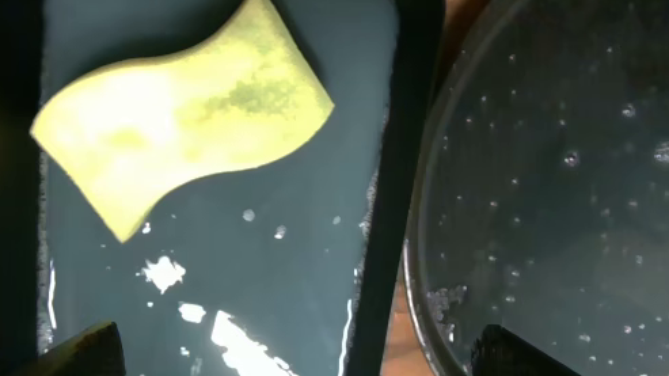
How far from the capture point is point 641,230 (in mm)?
284

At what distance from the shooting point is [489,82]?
240 millimetres

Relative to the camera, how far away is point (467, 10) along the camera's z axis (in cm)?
23.8

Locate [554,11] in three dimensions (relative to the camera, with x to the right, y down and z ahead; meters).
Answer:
(0.114, -0.092, 0.239)

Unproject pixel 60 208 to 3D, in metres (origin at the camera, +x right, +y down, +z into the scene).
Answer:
(-0.140, 0.010, 0.213)

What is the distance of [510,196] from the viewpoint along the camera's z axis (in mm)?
259

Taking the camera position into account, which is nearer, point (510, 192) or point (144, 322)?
point (144, 322)

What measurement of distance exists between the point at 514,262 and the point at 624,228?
2.89 inches

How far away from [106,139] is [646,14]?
28.6 cm

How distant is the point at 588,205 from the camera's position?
0.27m

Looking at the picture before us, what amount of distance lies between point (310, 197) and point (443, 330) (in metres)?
0.12

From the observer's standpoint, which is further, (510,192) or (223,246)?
(510,192)

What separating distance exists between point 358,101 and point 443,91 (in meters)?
0.04

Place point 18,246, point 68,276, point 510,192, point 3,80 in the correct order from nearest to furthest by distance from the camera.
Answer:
point 3,80 < point 18,246 < point 68,276 < point 510,192

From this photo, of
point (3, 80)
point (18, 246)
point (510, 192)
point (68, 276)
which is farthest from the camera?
point (510, 192)

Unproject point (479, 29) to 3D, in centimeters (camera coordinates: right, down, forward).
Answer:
(7.3, -8.0, 22.8)

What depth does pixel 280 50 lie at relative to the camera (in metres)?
0.19

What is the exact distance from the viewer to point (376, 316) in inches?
9.35

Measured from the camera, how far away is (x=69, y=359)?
0.07 metres

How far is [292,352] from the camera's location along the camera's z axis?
0.25 metres

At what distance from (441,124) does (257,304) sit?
0.461 ft

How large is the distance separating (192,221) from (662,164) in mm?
276

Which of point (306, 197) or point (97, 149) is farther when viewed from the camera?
point (306, 197)
